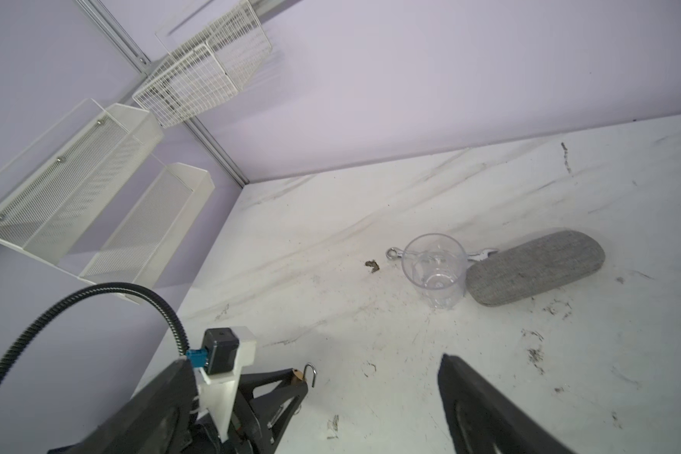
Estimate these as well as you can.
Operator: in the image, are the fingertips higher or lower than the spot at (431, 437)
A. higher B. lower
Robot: A
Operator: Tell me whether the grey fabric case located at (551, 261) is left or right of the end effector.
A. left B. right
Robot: B
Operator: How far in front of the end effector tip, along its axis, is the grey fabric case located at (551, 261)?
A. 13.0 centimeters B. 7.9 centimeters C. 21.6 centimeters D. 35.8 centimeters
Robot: C
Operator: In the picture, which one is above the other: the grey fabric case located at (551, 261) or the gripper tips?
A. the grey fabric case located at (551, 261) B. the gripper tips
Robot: A
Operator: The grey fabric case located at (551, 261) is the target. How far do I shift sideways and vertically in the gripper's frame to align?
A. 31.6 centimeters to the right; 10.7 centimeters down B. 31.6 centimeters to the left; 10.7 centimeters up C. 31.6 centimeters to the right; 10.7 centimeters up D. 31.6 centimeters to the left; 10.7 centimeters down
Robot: A
